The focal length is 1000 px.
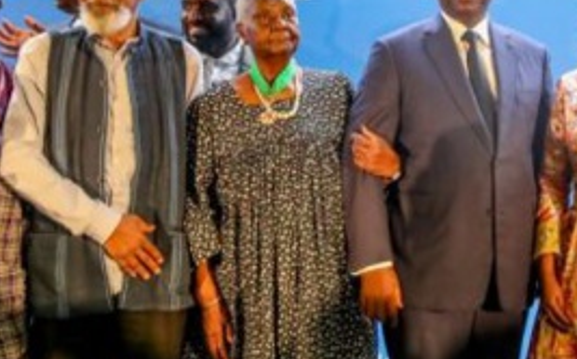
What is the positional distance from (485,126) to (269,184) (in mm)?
644

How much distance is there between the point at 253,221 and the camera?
9.54 feet

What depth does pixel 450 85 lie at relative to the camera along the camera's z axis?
285 centimetres

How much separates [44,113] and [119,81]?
22 cm

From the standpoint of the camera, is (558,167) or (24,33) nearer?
(558,167)

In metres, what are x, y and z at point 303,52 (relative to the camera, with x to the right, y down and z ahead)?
(0.06, -0.51, 4.05)

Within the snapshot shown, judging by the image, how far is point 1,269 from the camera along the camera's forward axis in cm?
283

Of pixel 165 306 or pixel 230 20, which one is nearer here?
pixel 165 306

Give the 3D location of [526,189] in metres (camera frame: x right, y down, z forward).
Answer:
(0.68, 0.03, 2.81)

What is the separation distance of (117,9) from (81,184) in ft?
1.63

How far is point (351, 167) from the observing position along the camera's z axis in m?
2.84

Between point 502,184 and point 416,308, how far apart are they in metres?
0.43

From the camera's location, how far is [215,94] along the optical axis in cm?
295

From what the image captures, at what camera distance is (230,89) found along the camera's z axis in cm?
295

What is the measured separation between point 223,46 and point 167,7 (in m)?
0.62

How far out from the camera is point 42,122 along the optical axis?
2.84 m

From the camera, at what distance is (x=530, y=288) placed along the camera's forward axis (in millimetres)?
2883

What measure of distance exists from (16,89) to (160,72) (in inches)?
15.6

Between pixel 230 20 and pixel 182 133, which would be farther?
pixel 230 20

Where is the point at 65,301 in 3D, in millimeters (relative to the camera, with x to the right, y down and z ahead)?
(-608, 338, 2826)

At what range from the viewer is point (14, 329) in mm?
2860
